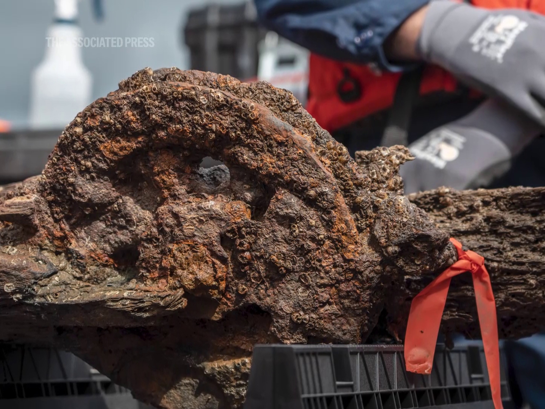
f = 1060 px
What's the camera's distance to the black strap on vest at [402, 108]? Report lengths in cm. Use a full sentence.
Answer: Measured from the camera, the black strap on vest at [402, 108] is 113.2 cm away.
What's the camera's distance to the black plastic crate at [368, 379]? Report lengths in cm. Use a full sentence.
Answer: Measured from the camera, the black plastic crate at [368, 379] is 82.5 cm away.
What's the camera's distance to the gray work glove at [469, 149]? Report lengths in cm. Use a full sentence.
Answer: Measured from the camera, the gray work glove at [469, 149] is 110.4 cm away.
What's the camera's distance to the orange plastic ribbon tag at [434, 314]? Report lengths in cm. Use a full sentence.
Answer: Measured from the camera, the orange plastic ribbon tag at [434, 314] is 86.8 cm away.
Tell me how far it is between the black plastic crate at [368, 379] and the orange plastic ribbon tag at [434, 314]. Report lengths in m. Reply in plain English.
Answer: Straight-line distance, the black plastic crate at [368, 379] to the orange plastic ribbon tag at [434, 314]: 0.084 m.
